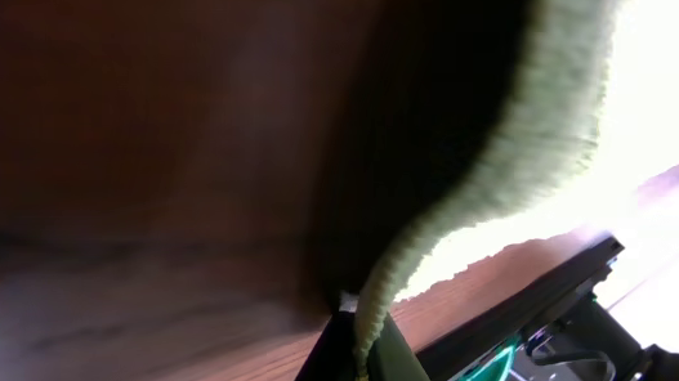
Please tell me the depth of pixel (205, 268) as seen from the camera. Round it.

Looks like 6 cm.

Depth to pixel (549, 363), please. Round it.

That's 37 cm.

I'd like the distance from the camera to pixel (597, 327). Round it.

Looks like 36 cm.

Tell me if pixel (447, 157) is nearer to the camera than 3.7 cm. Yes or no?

no

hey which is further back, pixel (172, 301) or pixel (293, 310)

Pixel (293, 310), I'd say.

